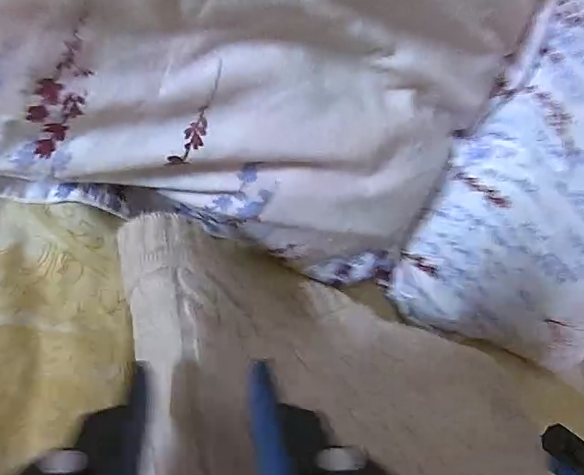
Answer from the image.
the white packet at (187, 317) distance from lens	White packet not visible
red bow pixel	Red bow not visible
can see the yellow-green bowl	No
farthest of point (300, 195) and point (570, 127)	Point (570, 127)
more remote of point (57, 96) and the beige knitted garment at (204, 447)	Point (57, 96)
